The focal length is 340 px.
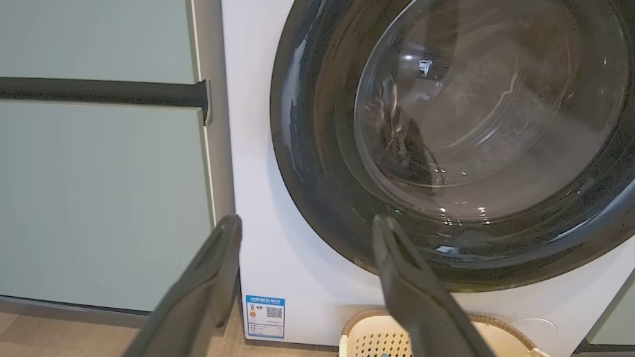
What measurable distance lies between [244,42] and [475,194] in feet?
1.156

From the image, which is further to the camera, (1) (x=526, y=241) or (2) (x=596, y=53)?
(1) (x=526, y=241)

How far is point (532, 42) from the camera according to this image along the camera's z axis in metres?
0.371

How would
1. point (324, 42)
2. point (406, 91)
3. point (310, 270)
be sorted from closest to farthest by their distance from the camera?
point (324, 42), point (406, 91), point (310, 270)

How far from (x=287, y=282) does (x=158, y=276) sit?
0.703 feet

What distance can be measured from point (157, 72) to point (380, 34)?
0.254m

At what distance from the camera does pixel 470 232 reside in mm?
452

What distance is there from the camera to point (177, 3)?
346mm

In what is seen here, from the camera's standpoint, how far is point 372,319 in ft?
1.794

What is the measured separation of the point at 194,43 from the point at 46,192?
0.331m

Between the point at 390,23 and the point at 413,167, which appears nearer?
the point at 390,23

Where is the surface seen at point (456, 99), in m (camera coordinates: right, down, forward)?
(0.165, -0.094, 0.409)

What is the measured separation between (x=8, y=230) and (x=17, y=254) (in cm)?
5.3

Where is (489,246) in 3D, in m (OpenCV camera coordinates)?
(0.225, 0.090, 0.450)

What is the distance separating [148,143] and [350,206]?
272 mm

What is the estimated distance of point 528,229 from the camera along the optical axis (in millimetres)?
435

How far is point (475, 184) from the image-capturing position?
46.0cm

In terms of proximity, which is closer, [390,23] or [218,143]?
[390,23]

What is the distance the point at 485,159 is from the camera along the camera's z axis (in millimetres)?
444

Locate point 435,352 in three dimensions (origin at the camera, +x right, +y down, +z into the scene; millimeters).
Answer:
(23, 34, 66)

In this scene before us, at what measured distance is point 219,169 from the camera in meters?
0.468

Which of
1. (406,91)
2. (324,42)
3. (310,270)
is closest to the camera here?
(324,42)

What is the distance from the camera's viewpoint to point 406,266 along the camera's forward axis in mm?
82
